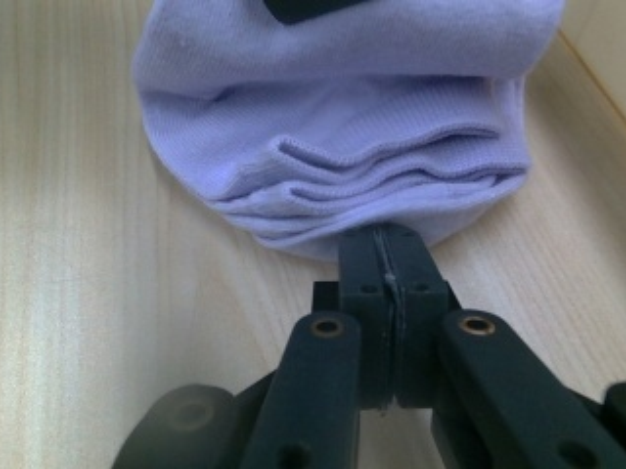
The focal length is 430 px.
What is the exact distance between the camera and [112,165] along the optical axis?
0.139m

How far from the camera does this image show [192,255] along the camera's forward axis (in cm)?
12.2

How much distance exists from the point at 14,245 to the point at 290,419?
122mm

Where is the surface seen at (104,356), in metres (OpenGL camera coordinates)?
(-0.053, -0.031, -0.112)

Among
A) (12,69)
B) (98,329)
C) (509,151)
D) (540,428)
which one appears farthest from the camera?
(12,69)

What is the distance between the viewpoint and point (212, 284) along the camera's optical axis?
11.7 cm

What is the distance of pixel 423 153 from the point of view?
0.092m

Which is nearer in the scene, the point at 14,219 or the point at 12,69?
the point at 14,219

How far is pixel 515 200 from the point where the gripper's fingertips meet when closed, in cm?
4.8

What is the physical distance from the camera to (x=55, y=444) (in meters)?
0.103

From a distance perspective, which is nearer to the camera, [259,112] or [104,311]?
[259,112]

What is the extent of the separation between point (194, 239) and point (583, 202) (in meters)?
0.112

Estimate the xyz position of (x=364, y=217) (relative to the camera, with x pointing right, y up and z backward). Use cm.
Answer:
(1.1, 0.3, -8.8)

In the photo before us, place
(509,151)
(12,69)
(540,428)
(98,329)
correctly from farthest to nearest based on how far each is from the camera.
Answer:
(12,69)
(98,329)
(509,151)
(540,428)

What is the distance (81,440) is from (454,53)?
0.394 feet

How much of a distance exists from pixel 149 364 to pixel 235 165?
0.184 ft

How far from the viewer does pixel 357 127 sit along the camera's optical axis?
92 mm

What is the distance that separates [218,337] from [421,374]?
62 millimetres

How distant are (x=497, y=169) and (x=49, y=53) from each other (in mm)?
168

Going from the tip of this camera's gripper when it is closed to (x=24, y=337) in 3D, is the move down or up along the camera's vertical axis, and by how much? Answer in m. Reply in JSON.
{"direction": "down", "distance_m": 0.019}

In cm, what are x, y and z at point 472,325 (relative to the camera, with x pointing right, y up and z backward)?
(2.3, -1.3, -6.0)

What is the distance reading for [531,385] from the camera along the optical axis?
0.154ft

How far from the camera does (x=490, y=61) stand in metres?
0.082

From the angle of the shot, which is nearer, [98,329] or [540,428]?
[540,428]

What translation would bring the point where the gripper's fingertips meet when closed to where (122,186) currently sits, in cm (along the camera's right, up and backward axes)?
(-7.4, 2.3, -2.3)

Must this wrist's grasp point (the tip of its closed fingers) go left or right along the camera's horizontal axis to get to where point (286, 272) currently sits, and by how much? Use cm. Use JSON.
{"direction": "left", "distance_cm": 2.2}

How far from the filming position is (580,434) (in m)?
0.040
